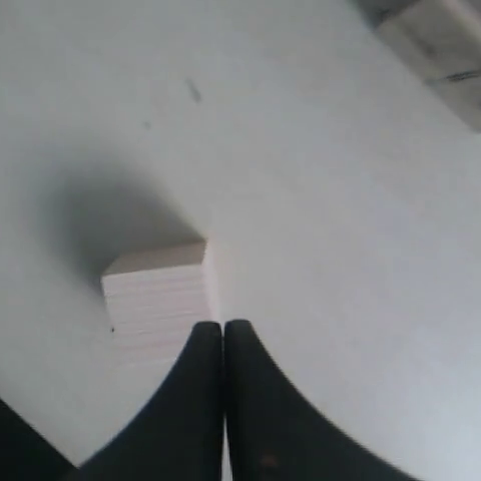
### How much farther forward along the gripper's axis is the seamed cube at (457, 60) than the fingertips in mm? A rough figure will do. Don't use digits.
one hundred twenty millimetres

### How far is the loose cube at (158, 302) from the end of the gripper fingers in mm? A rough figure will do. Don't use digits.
one hundred nineteen millimetres

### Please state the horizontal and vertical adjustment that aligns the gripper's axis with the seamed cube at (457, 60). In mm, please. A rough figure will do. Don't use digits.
right one hundred three millimetres, up sixty-four millimetres

